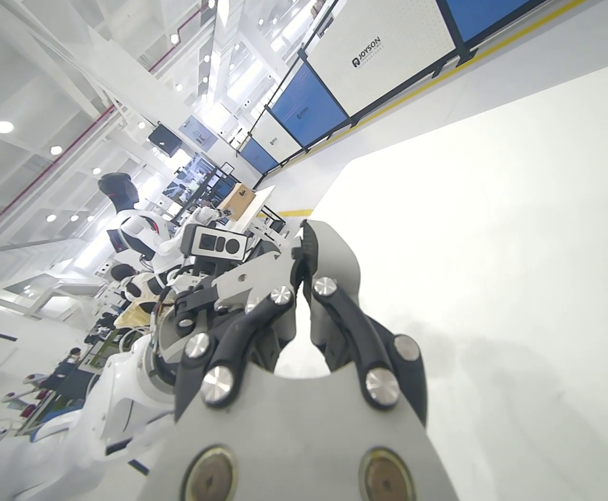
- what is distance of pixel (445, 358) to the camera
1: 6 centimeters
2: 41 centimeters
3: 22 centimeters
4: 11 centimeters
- 3
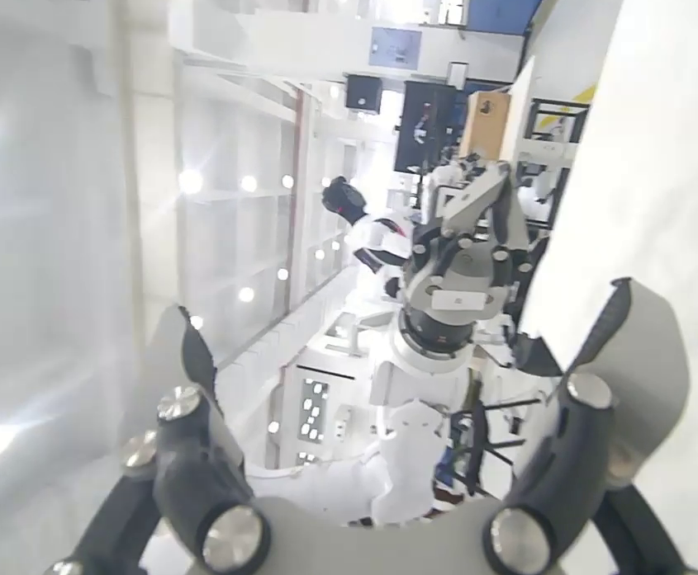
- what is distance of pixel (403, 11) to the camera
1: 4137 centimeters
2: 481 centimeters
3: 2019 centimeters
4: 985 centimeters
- 2
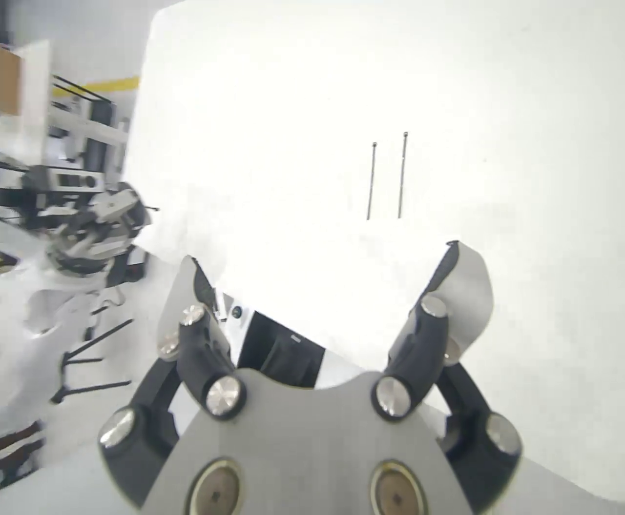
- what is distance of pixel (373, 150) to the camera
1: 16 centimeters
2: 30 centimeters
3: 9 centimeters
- 2
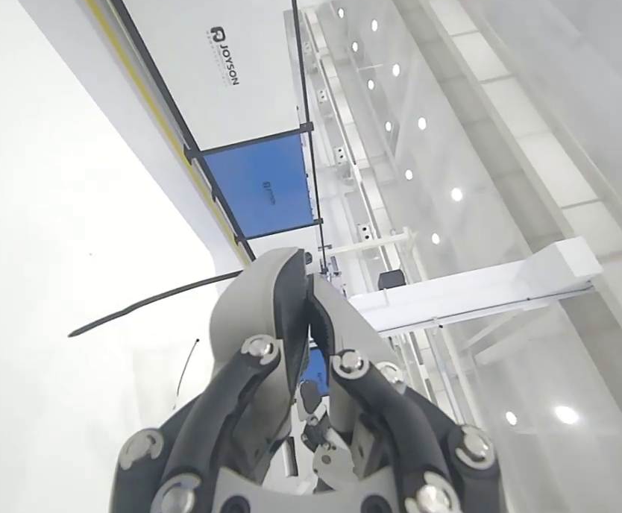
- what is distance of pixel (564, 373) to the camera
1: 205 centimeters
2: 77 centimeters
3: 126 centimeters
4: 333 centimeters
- 4
